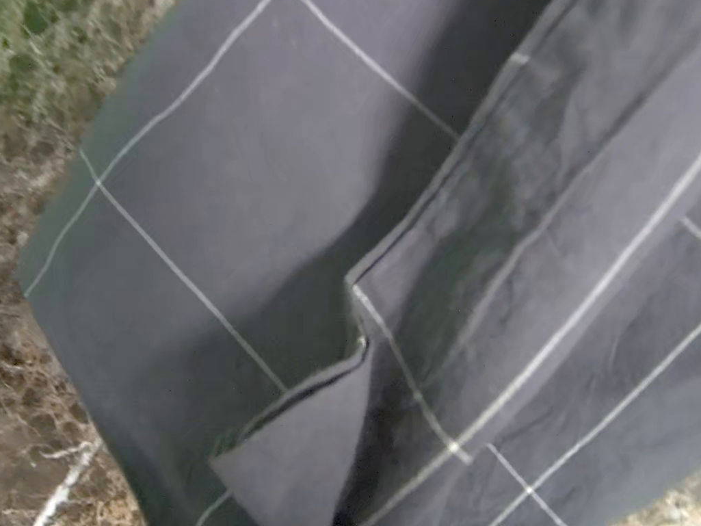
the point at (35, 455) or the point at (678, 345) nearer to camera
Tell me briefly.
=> It's the point at (678, 345).
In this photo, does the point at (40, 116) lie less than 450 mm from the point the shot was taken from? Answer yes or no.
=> yes
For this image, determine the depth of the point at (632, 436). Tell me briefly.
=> Roughly 145 mm.
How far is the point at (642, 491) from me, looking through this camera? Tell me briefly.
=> About 148 mm.
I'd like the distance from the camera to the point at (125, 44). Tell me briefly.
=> I'd say 173 mm.
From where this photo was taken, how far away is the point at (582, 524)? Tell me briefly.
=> I'd say 151 mm.
